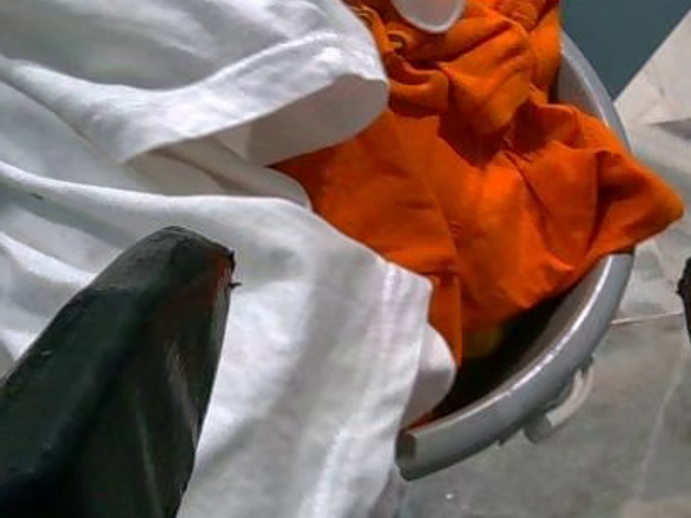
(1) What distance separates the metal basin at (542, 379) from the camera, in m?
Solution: 0.263
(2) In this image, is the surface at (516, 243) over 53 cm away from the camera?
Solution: No
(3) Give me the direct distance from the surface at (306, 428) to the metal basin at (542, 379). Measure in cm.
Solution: 11.5
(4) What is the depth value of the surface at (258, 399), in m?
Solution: 0.185
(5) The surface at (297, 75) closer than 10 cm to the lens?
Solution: No
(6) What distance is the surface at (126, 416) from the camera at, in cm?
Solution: 6.9
